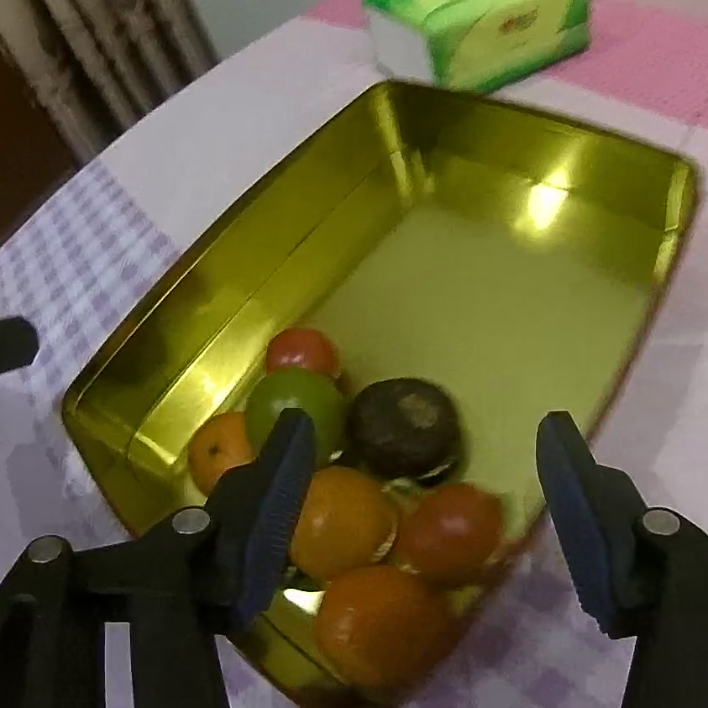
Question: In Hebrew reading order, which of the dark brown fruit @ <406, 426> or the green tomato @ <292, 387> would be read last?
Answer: the green tomato

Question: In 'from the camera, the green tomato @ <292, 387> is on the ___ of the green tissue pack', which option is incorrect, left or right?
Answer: right

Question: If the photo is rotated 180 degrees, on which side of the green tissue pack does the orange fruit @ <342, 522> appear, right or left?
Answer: right

